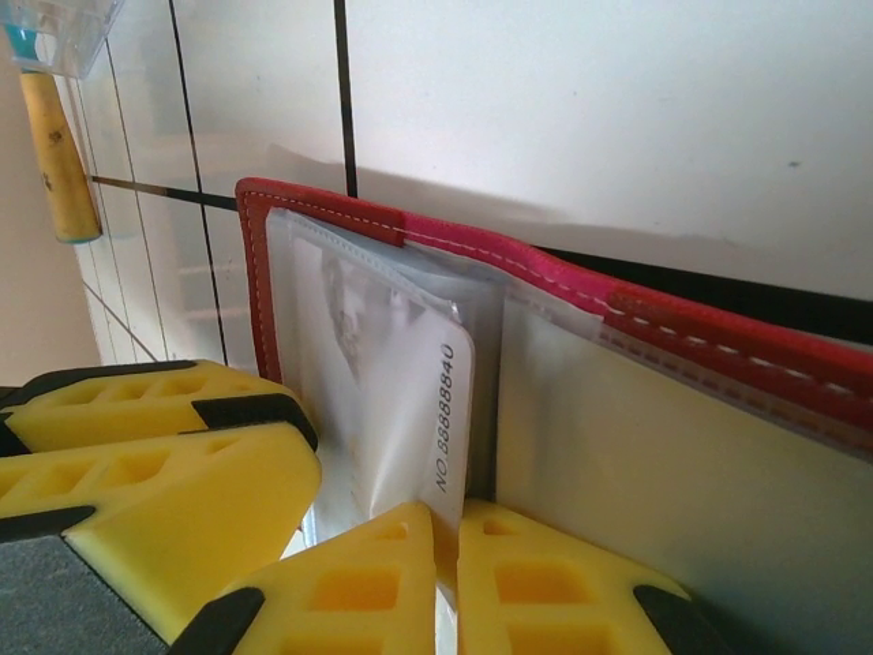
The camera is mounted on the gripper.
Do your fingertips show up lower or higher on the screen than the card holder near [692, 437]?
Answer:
The fingertips are lower in the photo.
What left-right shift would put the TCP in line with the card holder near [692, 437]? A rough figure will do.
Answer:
Roughly 0.03 meters to the right for the card holder near [692, 437].
